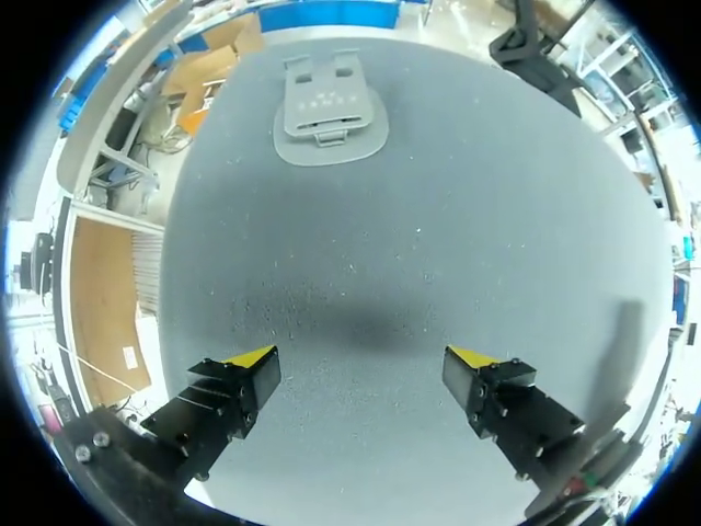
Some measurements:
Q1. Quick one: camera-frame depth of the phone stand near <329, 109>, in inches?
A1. Roughly 4.9 in.

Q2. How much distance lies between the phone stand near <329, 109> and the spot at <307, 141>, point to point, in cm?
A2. Roughly 3.0 cm.

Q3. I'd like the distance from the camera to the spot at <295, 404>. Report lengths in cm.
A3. Roughly 13.5 cm.

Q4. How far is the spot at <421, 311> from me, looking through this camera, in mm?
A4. Roughly 140 mm.

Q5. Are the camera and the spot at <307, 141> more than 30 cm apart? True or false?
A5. False.

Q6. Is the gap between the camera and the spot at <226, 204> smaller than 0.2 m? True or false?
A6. True.

